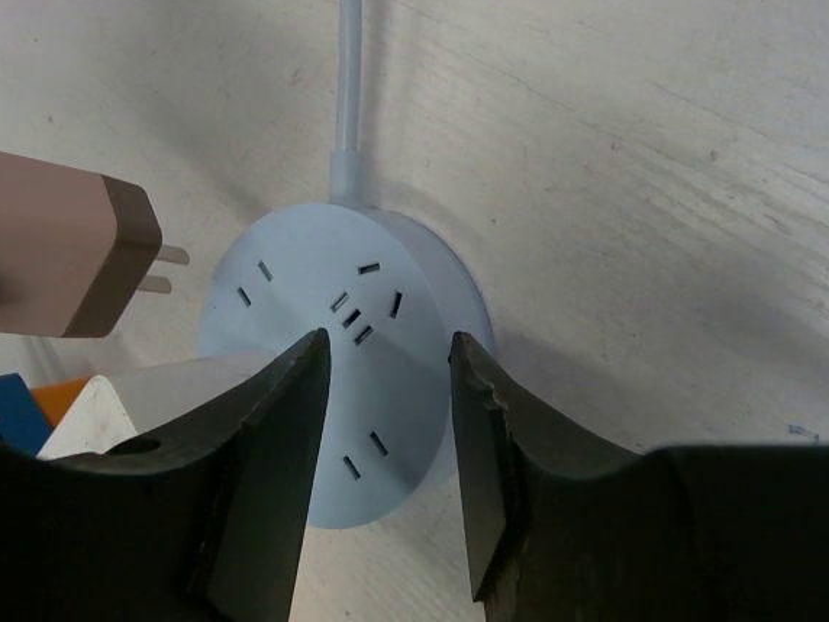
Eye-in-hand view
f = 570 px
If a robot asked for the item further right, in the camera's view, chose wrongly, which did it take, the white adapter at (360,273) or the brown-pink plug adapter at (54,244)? the brown-pink plug adapter
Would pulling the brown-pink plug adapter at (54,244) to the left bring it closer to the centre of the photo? no
